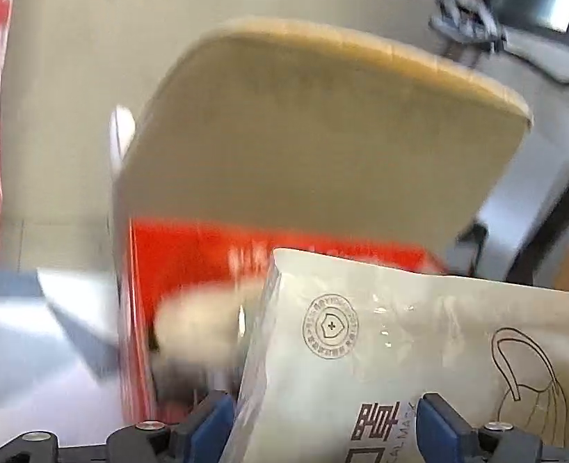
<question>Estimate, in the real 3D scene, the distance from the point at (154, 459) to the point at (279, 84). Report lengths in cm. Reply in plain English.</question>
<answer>The real-world distance between the point at (154, 459) and the point at (279, 84) is approximately 41.3 cm.</answer>
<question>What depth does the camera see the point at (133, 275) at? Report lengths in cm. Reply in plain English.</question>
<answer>The camera sees the point at (133, 275) at a depth of 37.3 cm.</answer>
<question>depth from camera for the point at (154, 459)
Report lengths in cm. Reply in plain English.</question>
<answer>Along the camera's viewing axis, the point at (154, 459) is 8.4 cm out.</answer>
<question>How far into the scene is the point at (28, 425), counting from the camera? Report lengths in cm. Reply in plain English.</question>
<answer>The estimated depth of the point at (28, 425) from the camera is 36.1 cm.</answer>
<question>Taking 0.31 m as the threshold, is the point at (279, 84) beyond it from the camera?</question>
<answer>Yes.</answer>
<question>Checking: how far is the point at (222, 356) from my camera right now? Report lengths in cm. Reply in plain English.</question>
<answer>The range from the camera to the point at (222, 356) is 39.8 cm.</answer>
